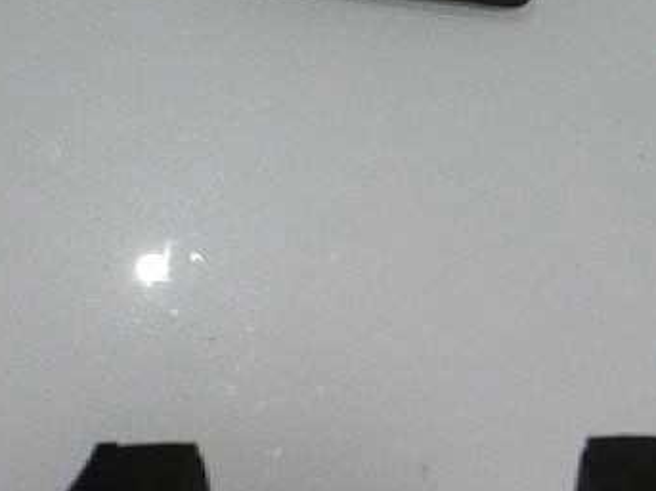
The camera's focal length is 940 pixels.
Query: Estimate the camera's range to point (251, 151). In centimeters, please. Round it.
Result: Approximately 45 cm
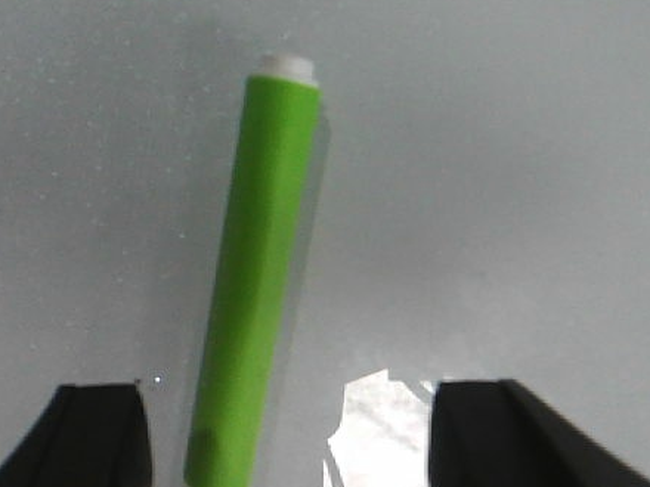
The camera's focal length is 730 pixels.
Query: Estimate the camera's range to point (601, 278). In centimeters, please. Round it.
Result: Approximately 17 cm
